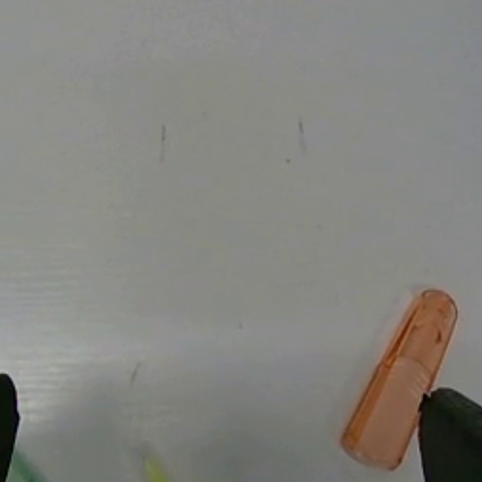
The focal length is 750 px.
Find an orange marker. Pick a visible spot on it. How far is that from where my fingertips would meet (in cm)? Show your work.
Where the fingertips would meet: at (212, 399), depth ≈ 14.9 cm
Orange marker: at (399, 380), depth ≈ 32.7 cm
Ahead = object depth - fingertip depth = 32.7 - 14.9 = 17.8 cm
Right of the fingertips ≈ 7.5 cm
Down from the fingertips ≈ 1.1 cm
Total distance = sqrt(ahead^2 + right^2 + down^2) = sqrt(17.8^2 + 7.5^2 + 1.1^2) = 19.3 cm
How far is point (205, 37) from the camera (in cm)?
34.1
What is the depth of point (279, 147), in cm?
34.1
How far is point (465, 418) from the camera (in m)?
0.122
